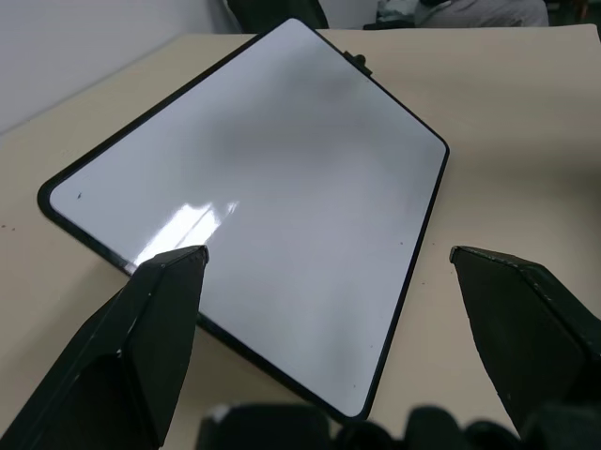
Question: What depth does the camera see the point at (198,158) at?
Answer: 22.0 centimetres.

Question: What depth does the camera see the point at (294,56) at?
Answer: 31.1 centimetres.

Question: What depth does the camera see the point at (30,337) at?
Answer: 27.9 centimetres.

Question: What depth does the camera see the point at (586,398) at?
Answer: 6.0 centimetres.

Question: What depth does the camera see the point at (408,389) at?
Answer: 20.7 centimetres.

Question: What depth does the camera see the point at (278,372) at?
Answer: 18.5 centimetres.

